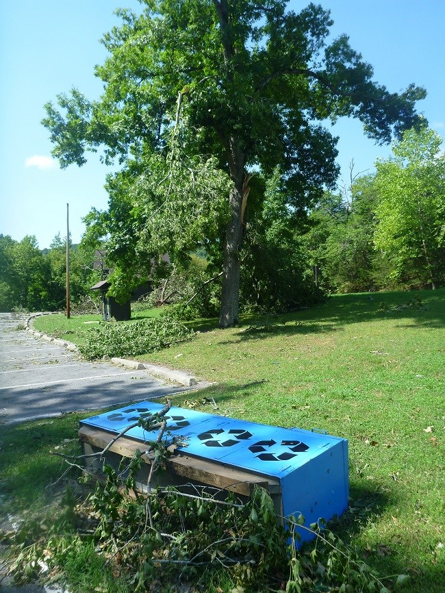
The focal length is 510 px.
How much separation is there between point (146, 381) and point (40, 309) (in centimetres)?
2516

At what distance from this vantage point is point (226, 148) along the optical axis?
1677 cm

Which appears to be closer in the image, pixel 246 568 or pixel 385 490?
pixel 246 568

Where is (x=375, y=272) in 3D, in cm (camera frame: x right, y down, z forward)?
(1027, -163, 3394)

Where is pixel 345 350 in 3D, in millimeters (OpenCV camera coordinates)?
(2439, 1080, 10039)

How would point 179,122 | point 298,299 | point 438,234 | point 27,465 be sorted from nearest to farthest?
point 27,465, point 179,122, point 298,299, point 438,234

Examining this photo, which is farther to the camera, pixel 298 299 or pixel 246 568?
pixel 298 299

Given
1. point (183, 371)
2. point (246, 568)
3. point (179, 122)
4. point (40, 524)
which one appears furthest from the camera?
point (179, 122)

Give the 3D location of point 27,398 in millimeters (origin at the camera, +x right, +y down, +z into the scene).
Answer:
(-3257, 1694, 8430)

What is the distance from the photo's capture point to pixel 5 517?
12.2ft

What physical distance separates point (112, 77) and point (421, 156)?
83.4 feet

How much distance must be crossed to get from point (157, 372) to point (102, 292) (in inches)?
593

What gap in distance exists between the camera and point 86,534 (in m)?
3.39

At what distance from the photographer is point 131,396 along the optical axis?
26.1 feet

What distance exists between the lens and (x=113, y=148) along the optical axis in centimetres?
1706

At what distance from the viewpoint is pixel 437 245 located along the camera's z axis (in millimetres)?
31609

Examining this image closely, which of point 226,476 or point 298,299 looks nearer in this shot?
point 226,476

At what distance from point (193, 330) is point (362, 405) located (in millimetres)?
10169

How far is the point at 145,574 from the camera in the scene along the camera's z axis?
288cm

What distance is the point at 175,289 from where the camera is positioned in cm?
2922

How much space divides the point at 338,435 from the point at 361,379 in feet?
8.66

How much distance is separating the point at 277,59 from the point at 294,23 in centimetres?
117

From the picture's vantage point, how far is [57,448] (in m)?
5.30
